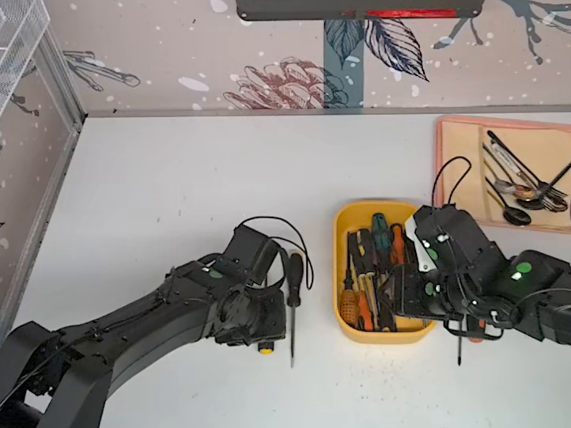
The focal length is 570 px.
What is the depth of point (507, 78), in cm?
123.7
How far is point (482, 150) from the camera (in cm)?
115.2
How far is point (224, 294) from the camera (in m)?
0.640
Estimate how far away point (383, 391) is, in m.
0.862
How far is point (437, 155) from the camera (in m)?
1.145
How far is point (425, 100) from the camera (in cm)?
126.1
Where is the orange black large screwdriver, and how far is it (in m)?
(480, 342), 0.893 m
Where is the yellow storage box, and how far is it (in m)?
(372, 238), 0.996 m
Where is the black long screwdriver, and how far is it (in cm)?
(295, 278), 94.9 cm
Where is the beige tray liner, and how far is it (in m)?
(507, 175), 1.113 m
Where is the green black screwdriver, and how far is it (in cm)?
(382, 251), 98.0 cm
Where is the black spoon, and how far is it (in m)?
(513, 216), 1.037 m
